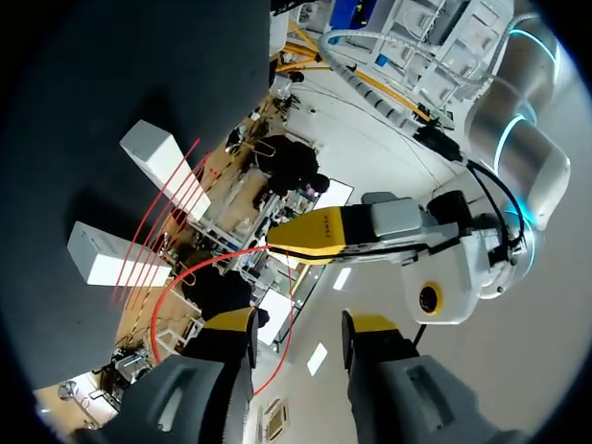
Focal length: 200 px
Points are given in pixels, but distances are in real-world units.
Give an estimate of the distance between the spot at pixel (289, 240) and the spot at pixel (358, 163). Approximately 132.7 inches.
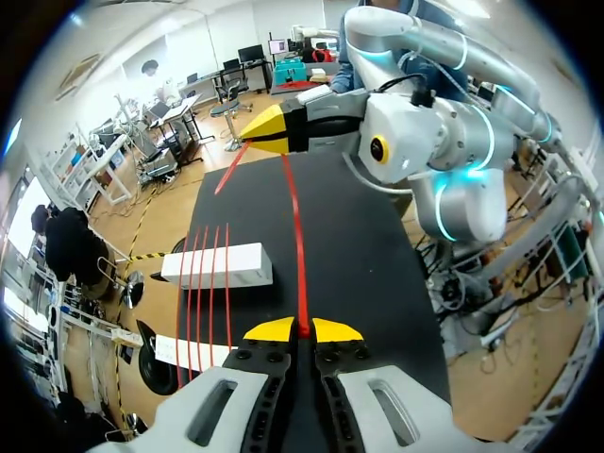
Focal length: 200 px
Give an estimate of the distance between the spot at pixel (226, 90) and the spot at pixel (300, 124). Approximately 132.4 inches.
